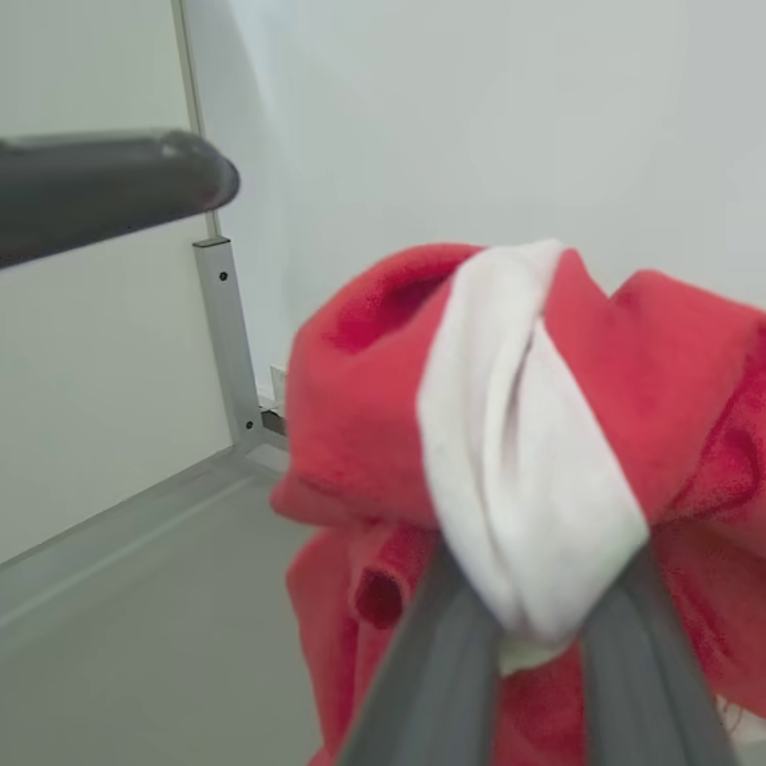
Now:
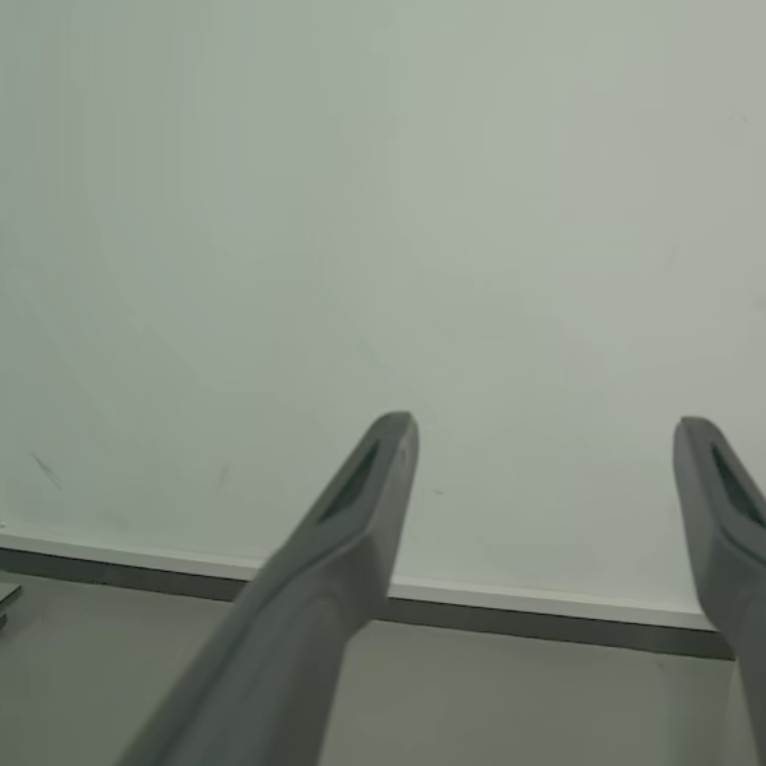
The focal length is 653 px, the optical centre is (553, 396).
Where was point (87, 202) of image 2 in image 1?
[452, 130]
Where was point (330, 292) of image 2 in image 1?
[676, 245]
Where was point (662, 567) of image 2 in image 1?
out of view
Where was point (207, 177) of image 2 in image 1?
[572, 110]
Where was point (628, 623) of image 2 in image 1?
out of view
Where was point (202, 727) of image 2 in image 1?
on the gripper
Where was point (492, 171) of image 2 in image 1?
out of view
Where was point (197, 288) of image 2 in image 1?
[540, 225]
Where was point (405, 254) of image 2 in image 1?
out of view
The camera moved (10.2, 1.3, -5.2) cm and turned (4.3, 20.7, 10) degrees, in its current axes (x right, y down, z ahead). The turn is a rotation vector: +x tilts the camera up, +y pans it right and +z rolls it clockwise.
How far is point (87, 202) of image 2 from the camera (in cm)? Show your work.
Same point in image 1: (452, 130)
Lens distortion: too large to triangulate
Depth ≈ 70.3 cm
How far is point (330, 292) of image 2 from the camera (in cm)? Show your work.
Same point in image 1: (676, 245)
Lens distortion: small
Corrected for the turn = (676, 245) rotated by (-4.3, -20.7, -10) degrees = (415, 297)
Disparity in x = 415 − 330 = 85 px
Pixels from centre = 415 − 553 = -138 px
Depth = (focal length × move right − pixels from centre × move ahead) ÷ disparity = (653 × 10.2 − (-138) × (-5.2)) ÷ 85 = (6660.6 − 717.6) ÷ 85 = 5943 ÷ 85 = 69.9 cm
